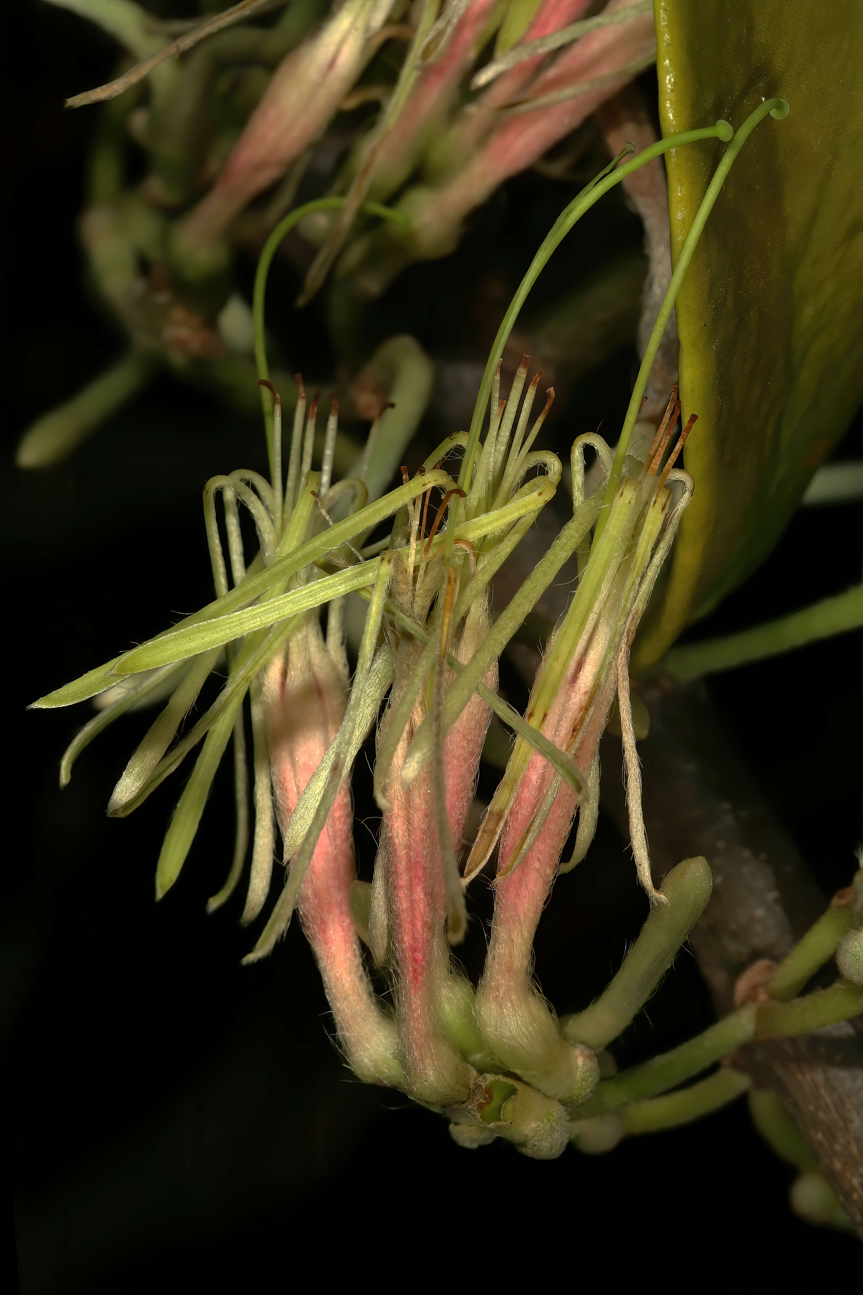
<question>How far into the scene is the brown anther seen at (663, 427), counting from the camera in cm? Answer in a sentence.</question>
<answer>The depth at the brown anther seen at (663, 427) is 7.2 cm.</answer>
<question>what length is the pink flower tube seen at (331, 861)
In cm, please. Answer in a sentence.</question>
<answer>In real life, the pink flower tube seen at (331, 861) is about 2.1 cm long.</answer>
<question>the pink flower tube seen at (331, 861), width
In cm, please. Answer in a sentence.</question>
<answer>The pink flower tube seen at (331, 861) measures 0.3 cm across.</answer>
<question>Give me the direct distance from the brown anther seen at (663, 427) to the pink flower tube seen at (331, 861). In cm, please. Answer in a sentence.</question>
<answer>The direct distance between the brown anther seen at (663, 427) and the pink flower tube seen at (331, 861) works out to 2.6 cm.</answer>
